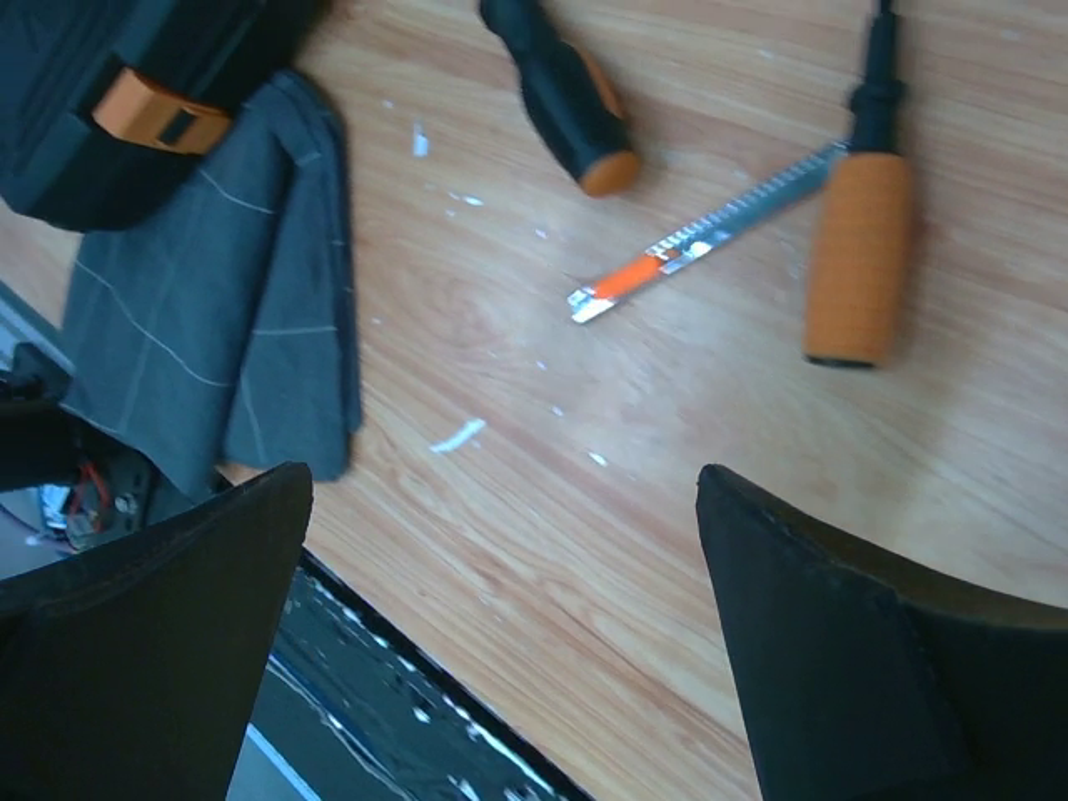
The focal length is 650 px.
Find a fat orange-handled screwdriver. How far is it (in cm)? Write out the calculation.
Location: (573, 104)
Opposite edges: (526, 108), (601, 70)
Size in the image = √((601 - 526)² + (108 - 70)²) = 84 px
Actual size ≈ 3.0 cm
Distance = focal length · actual size / size in the image = 650 · 3.0 / 84 = 23.2 cm
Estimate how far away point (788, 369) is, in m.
0.225
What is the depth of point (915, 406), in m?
0.207
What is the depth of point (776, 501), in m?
0.119
